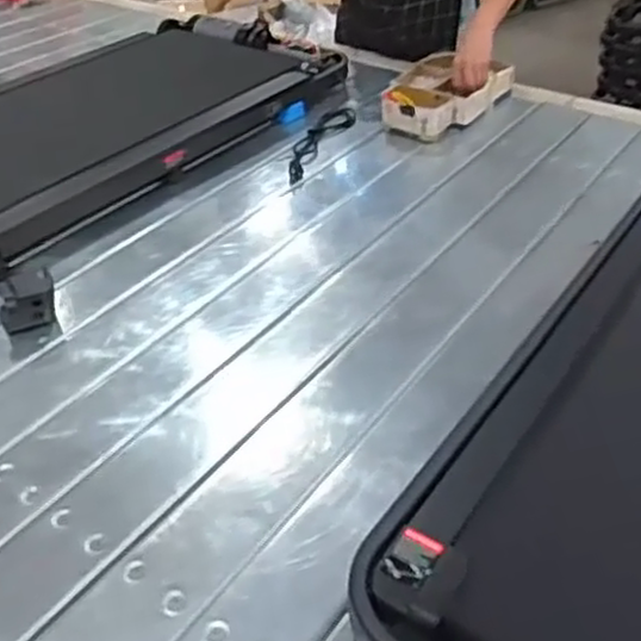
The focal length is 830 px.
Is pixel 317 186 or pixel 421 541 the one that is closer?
pixel 421 541

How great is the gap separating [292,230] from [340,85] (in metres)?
0.572

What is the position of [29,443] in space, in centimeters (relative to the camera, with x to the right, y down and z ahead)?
(-32.8, 13.5, 94.5)

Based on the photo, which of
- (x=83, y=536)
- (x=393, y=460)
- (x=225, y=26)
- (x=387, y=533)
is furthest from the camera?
(x=225, y=26)

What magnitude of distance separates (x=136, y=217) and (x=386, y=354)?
19.67 inches

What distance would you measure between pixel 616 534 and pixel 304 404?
368mm

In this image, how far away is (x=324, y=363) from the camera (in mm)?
1105

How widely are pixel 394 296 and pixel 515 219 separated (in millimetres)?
308

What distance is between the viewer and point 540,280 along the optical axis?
1.228 metres

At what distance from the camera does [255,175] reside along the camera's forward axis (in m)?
1.488

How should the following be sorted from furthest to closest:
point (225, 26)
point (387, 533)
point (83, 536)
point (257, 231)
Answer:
point (225, 26), point (257, 231), point (83, 536), point (387, 533)

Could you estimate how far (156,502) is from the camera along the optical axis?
35.78 inches

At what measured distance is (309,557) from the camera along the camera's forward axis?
835 millimetres

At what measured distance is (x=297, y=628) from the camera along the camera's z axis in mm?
779

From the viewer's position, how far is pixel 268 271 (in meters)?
1.289

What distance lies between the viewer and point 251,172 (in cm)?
149.3

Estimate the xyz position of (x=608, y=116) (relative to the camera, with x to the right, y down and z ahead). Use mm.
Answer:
(599, -431, 1726)

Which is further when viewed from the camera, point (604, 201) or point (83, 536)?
point (604, 201)

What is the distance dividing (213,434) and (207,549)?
16.6 centimetres

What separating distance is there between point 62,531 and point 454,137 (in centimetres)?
106.5

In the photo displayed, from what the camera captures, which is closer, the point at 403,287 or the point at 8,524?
the point at 8,524

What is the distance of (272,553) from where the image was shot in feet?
2.777

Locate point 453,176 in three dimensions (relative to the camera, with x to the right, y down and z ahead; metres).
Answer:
(0.237, -0.261, 1.484)
